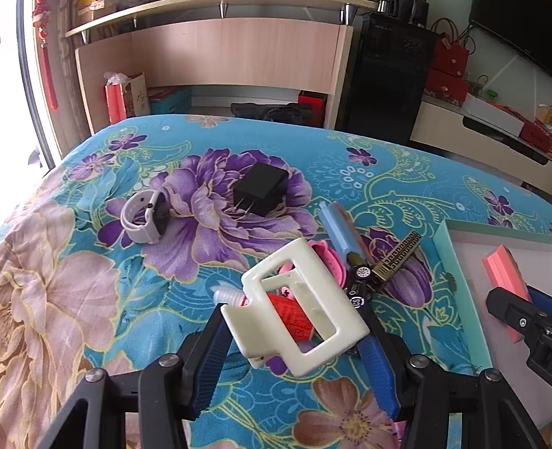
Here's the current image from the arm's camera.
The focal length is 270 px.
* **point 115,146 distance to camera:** 36 centimeters
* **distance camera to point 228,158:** 34 centimeters
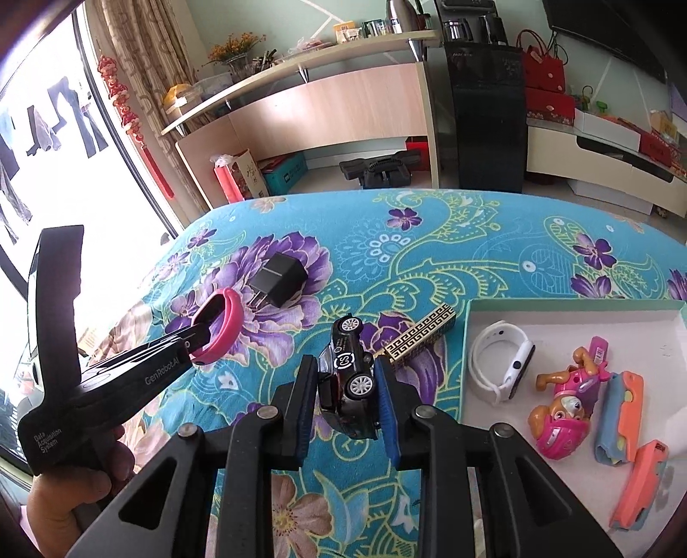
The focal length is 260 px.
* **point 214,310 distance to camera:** 20 centimeters
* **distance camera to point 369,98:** 102 centimeters
